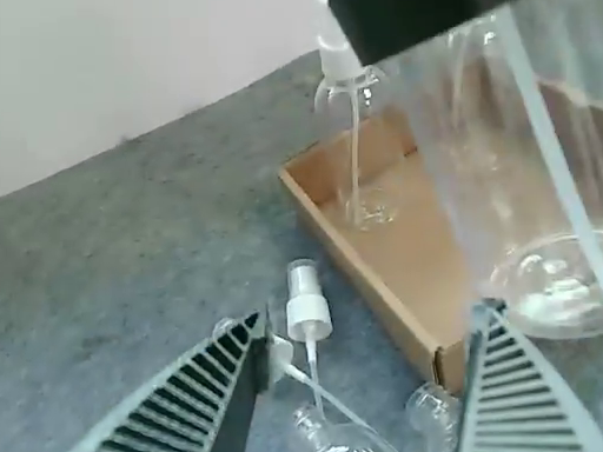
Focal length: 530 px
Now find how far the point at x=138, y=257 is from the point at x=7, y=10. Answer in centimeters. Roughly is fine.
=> 20 cm.
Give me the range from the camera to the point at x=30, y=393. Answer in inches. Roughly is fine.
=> 12 in.
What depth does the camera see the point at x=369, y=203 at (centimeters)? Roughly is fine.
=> 33 cm.
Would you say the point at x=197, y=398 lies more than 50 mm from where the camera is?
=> Yep.
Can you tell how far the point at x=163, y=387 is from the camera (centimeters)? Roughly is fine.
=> 10 cm.
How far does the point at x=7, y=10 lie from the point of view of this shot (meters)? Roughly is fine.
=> 0.37 m.
